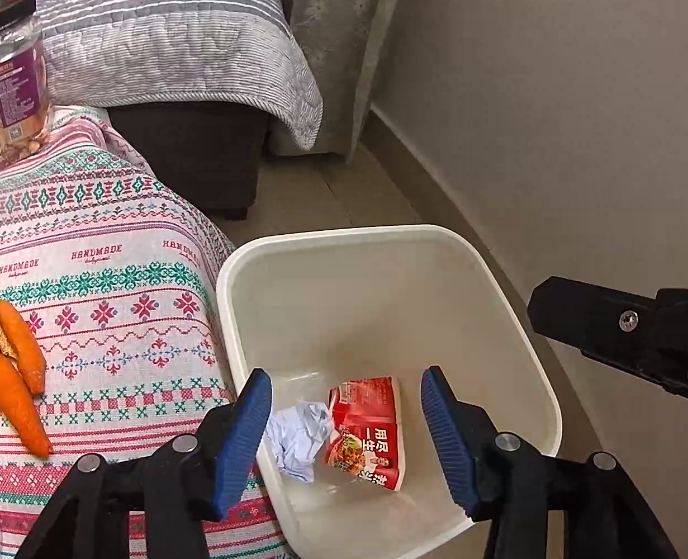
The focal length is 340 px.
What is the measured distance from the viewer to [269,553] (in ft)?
0.419

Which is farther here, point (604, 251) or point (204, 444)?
point (604, 251)

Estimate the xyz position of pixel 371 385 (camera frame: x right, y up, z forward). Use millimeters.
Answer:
(32, -123, 388)

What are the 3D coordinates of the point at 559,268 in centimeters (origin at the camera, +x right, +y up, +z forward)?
(34.3, 2.1, 47.1)

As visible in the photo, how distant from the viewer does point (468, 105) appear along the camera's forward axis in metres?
0.545

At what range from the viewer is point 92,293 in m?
0.175

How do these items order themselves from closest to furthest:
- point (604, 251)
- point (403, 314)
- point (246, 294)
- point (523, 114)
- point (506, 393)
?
point (246, 294)
point (506, 393)
point (403, 314)
point (604, 251)
point (523, 114)

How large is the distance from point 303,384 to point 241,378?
24.0cm

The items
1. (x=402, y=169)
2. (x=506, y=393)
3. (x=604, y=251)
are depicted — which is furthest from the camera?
(x=402, y=169)

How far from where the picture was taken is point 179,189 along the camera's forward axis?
462 millimetres

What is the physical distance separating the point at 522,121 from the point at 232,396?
21.85 inches

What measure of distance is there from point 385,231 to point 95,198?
23.9cm

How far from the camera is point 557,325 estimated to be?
0.292 ft

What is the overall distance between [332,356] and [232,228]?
29.9cm

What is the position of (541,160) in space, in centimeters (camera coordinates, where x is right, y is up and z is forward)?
(30.9, 19.1, 45.4)

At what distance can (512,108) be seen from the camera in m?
0.470

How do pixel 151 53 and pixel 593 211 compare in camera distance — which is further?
pixel 593 211

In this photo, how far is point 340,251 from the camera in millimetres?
262

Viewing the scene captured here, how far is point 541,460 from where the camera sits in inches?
2.49

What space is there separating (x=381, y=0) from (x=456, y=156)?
327mm

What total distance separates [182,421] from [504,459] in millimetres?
154

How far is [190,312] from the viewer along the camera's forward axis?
7.60 inches

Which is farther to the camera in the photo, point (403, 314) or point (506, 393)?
point (403, 314)
